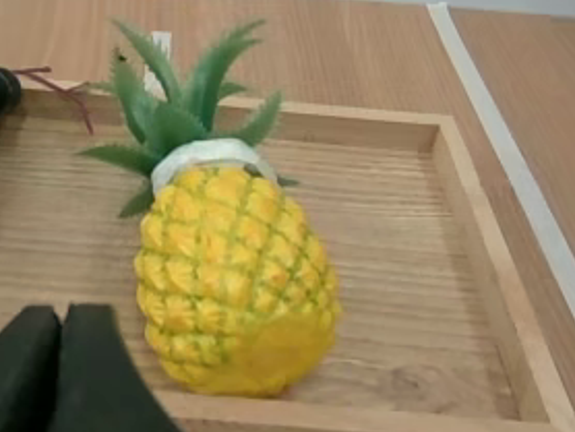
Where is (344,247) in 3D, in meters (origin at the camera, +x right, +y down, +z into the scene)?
(0.020, 0.011, 0.311)

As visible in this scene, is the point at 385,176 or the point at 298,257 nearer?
the point at 298,257

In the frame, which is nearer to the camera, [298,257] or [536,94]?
[298,257]

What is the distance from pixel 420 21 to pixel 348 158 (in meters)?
0.164

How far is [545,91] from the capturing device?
0.440 metres

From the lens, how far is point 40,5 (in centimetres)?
42.9

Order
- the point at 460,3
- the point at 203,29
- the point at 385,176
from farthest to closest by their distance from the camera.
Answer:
the point at 460,3 → the point at 203,29 → the point at 385,176

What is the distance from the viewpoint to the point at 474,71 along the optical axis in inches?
17.56

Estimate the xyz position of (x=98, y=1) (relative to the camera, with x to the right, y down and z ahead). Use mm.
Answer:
(-108, -124, 443)

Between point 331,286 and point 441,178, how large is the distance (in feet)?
0.428

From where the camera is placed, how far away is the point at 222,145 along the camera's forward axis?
256 millimetres

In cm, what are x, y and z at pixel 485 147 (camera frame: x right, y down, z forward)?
(9.1, -3.3, 39.3)

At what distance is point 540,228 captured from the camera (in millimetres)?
355

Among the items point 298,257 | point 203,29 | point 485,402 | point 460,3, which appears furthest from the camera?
point 460,3

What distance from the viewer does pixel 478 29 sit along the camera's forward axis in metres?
0.482

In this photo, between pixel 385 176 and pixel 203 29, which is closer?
pixel 385 176

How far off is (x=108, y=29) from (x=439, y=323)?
9.43 inches

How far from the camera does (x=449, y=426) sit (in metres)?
0.240

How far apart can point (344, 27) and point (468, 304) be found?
21.4 cm

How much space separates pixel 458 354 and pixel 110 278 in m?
0.119

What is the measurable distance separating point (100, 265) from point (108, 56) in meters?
0.157

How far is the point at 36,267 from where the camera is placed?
0.906ft

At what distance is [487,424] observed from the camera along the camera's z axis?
0.243 metres
